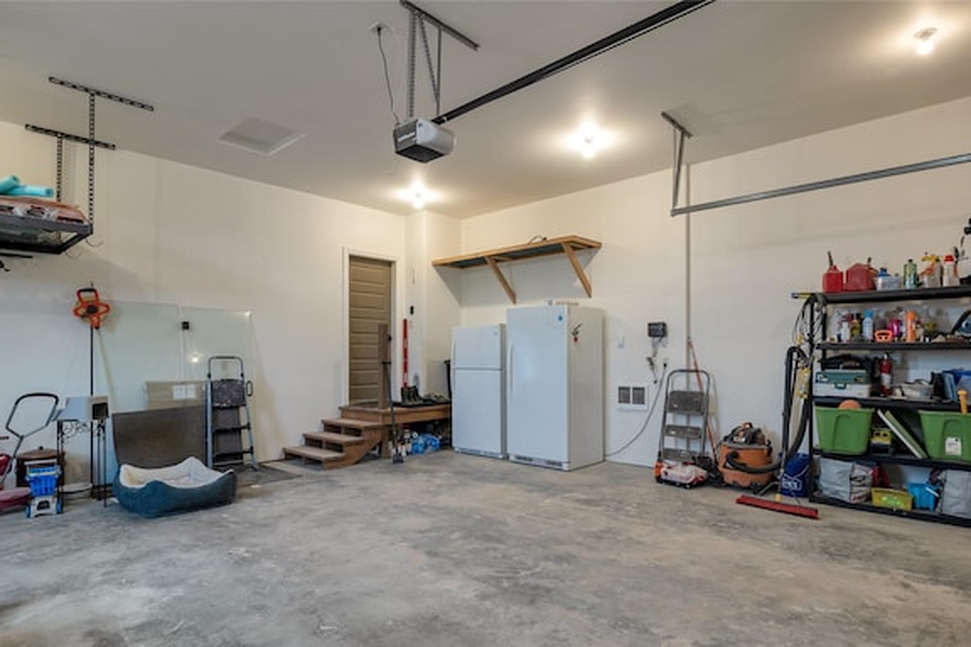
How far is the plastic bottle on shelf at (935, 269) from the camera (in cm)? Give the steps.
Opposite edges: (934, 255), (934, 287)
True span: about 23.7 cm
Span in the image = 287 - 255 = 32 px
Focal length: about 540 px
Distance = focal length * true span / span in the image = 540 * 23.7 / 32 = 399.9 cm
